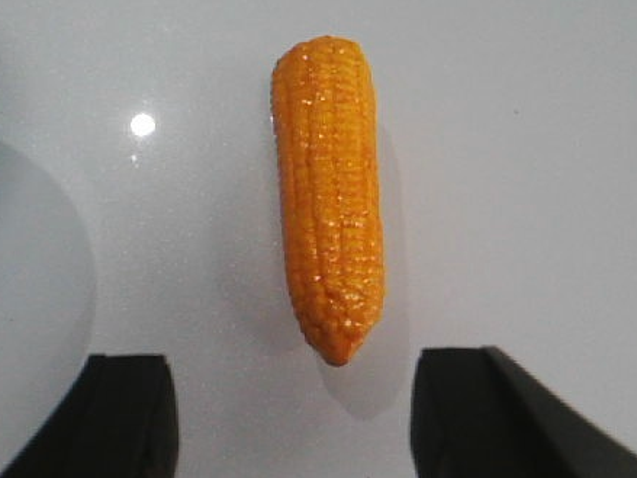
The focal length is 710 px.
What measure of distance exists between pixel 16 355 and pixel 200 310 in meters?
0.077

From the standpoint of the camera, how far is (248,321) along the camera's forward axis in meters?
0.296

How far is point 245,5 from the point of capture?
35.3 cm

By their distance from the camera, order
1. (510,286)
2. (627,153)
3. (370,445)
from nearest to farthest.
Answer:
(370,445), (510,286), (627,153)

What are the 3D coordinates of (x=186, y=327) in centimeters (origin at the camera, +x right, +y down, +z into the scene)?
(-5.5, 3.7, 29.5)

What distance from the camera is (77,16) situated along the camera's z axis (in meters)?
0.351

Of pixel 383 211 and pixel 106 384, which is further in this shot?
pixel 383 211

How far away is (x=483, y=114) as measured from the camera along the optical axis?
0.330m

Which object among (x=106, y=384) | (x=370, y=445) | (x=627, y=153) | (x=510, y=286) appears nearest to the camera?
(x=106, y=384)

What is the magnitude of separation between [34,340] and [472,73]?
22.8cm

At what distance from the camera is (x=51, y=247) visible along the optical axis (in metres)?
0.307

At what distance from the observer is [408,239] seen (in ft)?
1.012

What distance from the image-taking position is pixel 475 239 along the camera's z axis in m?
0.308

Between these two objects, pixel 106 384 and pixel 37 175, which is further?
pixel 37 175

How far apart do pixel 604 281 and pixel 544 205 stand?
0.127 feet

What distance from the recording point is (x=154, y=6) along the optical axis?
35.3 centimetres

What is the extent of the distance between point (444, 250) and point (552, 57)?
0.364 feet

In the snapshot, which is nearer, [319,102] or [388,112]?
[319,102]

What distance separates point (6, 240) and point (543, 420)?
273 millimetres

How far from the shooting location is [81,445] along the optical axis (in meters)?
0.088

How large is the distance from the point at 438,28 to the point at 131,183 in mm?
164

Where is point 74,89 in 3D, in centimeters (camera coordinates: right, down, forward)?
(-11.7, -7.2, 33.6)

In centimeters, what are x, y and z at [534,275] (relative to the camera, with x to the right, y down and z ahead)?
(8.9, 1.5, 30.3)
